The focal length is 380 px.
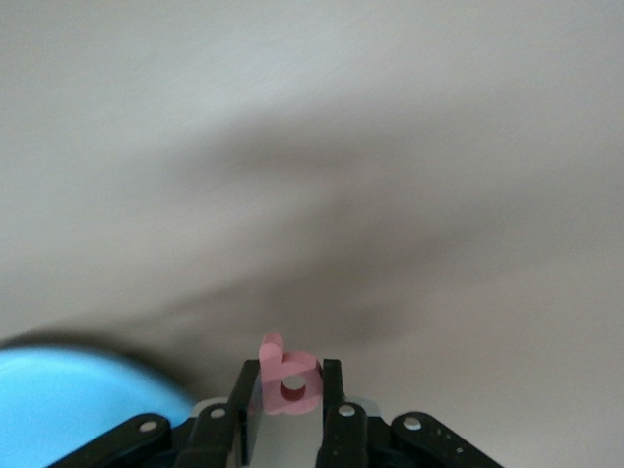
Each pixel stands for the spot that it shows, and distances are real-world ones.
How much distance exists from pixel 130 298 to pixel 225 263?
5.9cm

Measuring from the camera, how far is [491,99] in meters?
0.197

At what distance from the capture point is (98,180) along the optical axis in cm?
19.8

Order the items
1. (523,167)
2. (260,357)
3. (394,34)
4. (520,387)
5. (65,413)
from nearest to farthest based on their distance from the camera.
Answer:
(260,357)
(394,34)
(523,167)
(65,413)
(520,387)

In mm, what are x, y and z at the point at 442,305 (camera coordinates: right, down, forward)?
(80, 44, 231)

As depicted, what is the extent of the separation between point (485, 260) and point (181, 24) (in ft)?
0.672

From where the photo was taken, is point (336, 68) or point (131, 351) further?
point (131, 351)

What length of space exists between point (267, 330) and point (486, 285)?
136 mm

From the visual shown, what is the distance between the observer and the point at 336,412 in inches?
4.57

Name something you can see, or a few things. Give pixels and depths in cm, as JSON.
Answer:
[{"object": "blue plate", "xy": [76, 399], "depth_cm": 23.0}]

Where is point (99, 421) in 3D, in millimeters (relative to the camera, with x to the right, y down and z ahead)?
(-132, 117, 236)

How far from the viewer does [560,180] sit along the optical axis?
212mm

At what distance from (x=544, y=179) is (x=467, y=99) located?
0.065 metres

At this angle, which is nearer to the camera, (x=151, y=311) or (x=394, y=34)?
(x=394, y=34)

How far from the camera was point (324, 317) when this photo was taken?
0.753 ft

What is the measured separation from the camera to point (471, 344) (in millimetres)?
241

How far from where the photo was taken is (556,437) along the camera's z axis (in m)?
0.268

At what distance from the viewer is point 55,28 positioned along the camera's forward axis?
177mm
